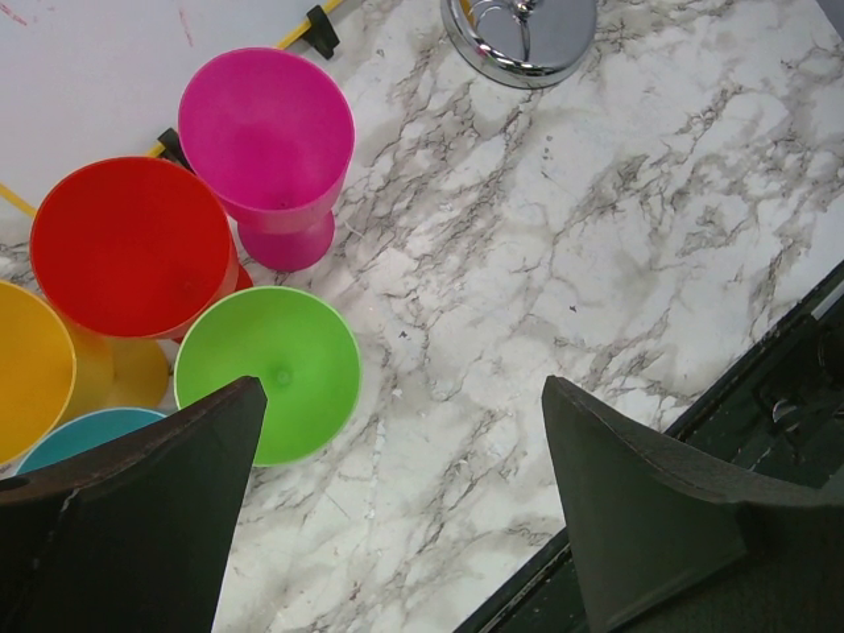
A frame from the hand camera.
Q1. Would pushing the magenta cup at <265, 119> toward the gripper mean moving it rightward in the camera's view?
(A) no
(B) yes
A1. (B) yes

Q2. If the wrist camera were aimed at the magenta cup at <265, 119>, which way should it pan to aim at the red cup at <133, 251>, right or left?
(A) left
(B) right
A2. (A) left

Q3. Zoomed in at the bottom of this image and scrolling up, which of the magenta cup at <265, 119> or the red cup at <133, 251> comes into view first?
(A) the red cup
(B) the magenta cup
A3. (A) the red cup

